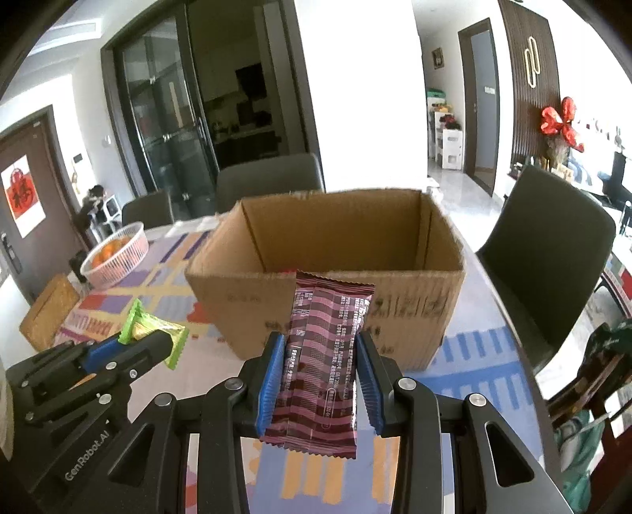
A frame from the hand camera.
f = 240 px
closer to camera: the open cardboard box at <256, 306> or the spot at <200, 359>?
the open cardboard box at <256, 306>

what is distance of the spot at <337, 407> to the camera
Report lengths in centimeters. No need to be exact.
~9cm

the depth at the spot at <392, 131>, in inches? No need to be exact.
~43in

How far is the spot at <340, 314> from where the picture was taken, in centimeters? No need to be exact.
~12cm

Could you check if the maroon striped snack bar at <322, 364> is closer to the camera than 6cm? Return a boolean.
false

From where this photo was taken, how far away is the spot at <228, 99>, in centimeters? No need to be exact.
~271cm

